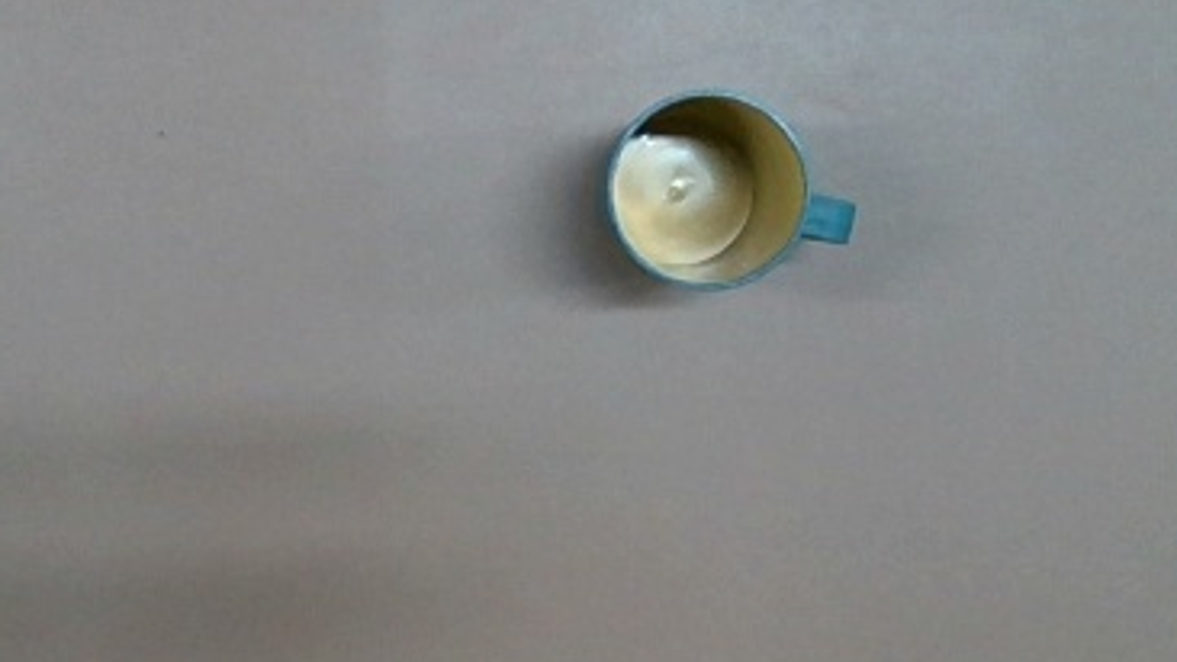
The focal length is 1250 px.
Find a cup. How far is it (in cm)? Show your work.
Location: (705, 187)
Edge pixels: (614, 230), (801, 152)
Size in pixels = √((801 − 614)² + (230 − 152)²) = 203 px
Physical size ≈ 9.3 cm
Depth = focal length × physical size / size in pixels = 1250 × 9.3 / 203 = 57.3 cm
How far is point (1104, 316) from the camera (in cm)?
59.6
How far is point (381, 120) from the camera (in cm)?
59.9
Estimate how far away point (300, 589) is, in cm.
63.0
